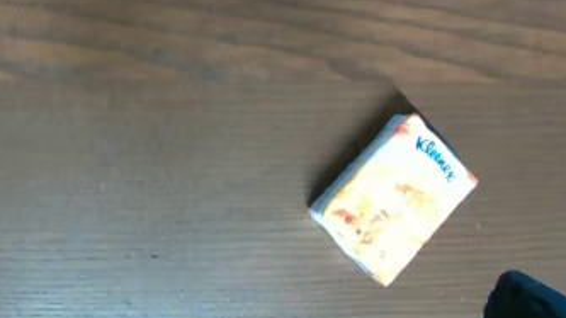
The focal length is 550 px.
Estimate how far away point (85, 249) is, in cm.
28.3
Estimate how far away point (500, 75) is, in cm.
32.6
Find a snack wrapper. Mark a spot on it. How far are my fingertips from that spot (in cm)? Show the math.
Where the fingertips would meet: at (215, 303), depth ≈ 9.5 cm
Snack wrapper: at (407, 182), depth ≈ 28.4 cm
Forward = object depth - fingertip depth = 28.4 - 9.5 = 18.9 cm
Right of the fingertips ≈ 9.7 cm
Down from the fingertips ≈ 0.5 cm
Straight-line distance = √(forward² + right² + down²) = √(18.9² + 9.7² + 0.5²) = 21.2 cm
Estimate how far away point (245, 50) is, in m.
0.304
